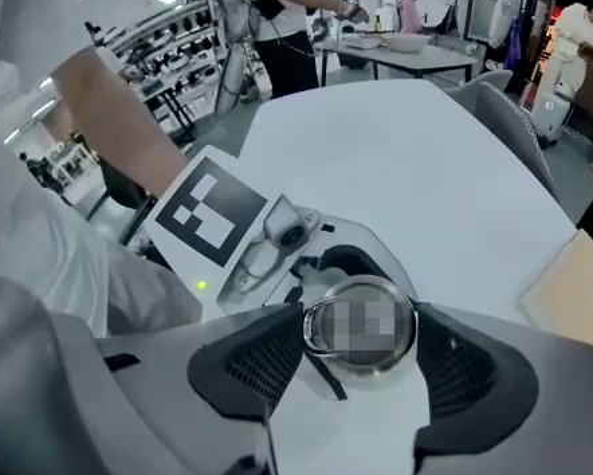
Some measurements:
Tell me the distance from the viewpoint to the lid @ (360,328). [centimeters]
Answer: approximately 9.1 cm
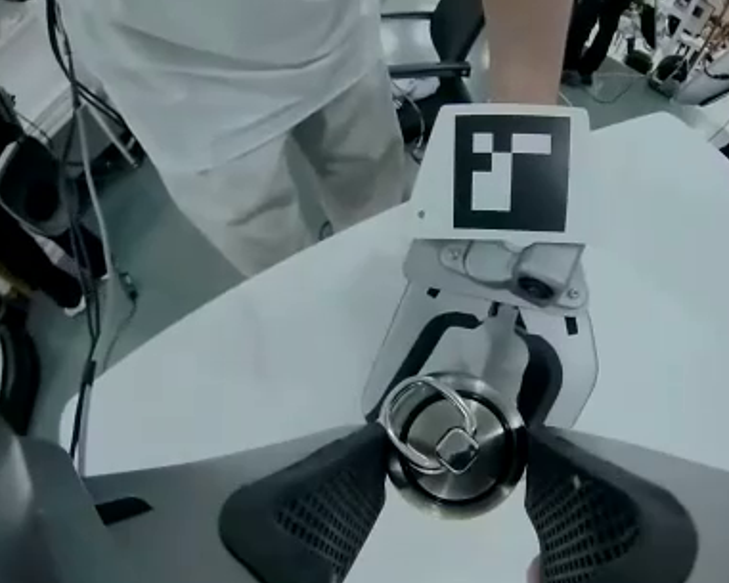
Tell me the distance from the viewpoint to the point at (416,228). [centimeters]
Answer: approximately 12.5 cm
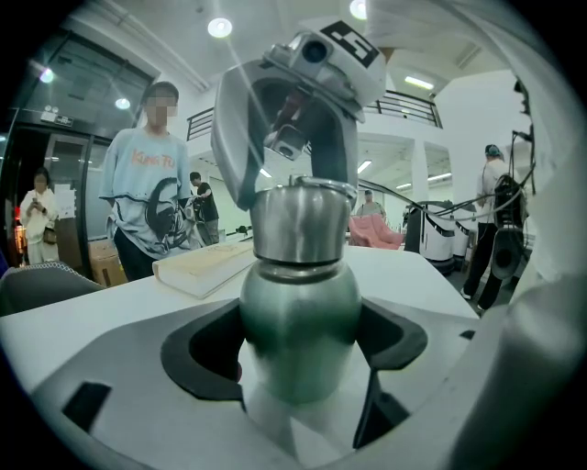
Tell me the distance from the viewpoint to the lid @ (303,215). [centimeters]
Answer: approximately 6.3 cm
